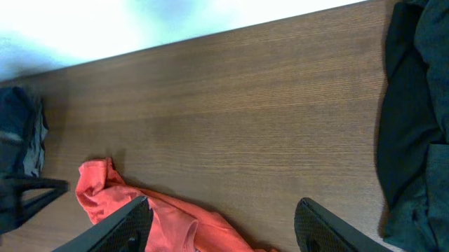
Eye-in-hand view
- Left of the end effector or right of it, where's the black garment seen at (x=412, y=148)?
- Right, as far as I can tell.
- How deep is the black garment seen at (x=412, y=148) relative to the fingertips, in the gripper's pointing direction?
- 17 cm along the approach axis.
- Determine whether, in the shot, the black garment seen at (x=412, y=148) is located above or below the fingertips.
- In the shot, the black garment seen at (x=412, y=148) is above the fingertips.
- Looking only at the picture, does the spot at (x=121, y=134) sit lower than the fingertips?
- No.
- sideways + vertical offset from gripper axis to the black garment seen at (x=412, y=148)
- The gripper should go 23 cm right and 7 cm down.
